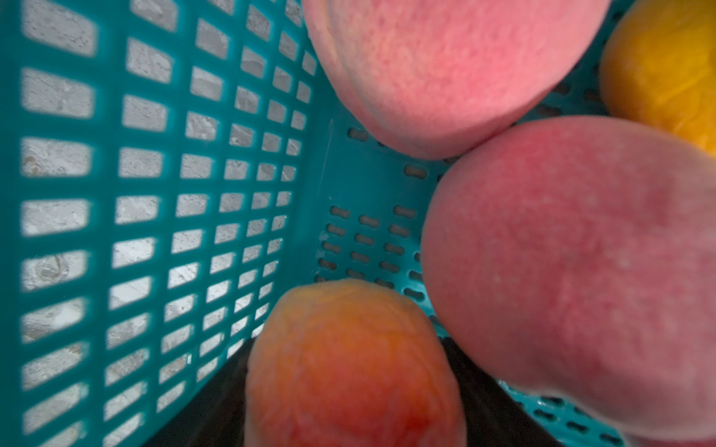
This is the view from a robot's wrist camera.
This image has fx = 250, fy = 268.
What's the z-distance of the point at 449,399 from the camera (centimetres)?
6.7 cm.
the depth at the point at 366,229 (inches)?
4.9 in.
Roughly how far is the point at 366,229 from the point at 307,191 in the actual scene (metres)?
0.035 m.
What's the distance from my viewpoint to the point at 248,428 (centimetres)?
6.3 cm.
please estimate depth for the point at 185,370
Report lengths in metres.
0.095 m.
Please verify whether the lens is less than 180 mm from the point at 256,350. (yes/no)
Yes.
